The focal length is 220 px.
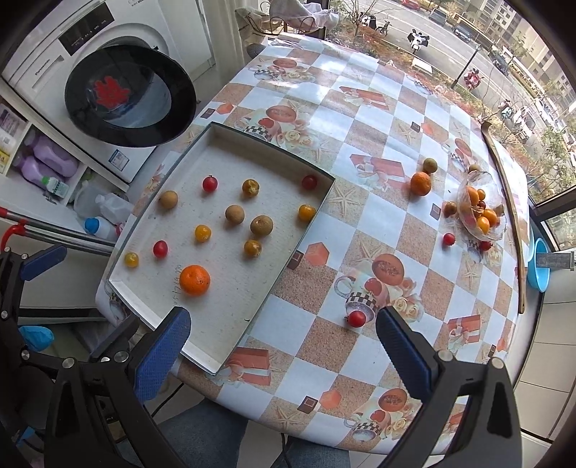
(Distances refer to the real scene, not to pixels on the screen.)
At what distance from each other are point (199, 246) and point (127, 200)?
92.4 centimetres

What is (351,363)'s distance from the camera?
0.259 metres

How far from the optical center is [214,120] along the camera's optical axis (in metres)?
0.328

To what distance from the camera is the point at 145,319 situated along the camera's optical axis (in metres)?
0.241

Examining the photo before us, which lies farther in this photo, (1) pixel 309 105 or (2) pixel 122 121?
(2) pixel 122 121

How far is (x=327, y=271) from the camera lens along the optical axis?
11.08 inches

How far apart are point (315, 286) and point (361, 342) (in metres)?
0.102

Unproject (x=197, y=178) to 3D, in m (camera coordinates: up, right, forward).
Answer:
(0.103, -0.128, 0.305)

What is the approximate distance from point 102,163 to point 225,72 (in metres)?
0.828

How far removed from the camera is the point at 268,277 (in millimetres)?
278

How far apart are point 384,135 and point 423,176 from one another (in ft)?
0.347

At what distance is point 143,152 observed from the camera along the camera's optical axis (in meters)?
0.844

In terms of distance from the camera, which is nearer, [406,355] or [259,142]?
[406,355]

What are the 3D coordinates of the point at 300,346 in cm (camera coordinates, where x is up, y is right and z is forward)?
(-12.9, 2.3, 26.5)

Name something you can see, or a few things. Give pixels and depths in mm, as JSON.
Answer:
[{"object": "checked tablecloth", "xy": [364, 119], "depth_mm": 326}]

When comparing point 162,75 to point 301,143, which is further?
point 162,75

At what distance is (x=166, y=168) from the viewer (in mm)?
314

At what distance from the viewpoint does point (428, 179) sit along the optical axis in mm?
272
